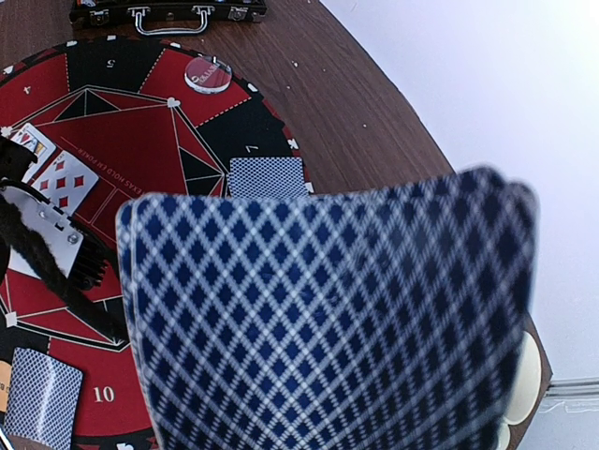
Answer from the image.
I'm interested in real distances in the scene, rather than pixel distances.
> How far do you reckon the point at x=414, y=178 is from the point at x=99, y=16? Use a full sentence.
Measured in 3D, the distance from the point at x=414, y=178 to the point at x=99, y=16 is 50.8 cm.
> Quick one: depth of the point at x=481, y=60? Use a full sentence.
Looking through the camera, the point at x=481, y=60 is about 38.7 cm away.
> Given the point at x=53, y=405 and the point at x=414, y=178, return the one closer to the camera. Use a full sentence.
Of the point at x=53, y=405 and the point at x=414, y=178, the lower depth value goes to the point at x=53, y=405.
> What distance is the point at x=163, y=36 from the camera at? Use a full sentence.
Seen from the camera, the point at x=163, y=36 lies at a depth of 35.8 cm.
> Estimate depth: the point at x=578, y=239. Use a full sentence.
The distance from the camera to the point at x=578, y=239 is 36.8 cm.
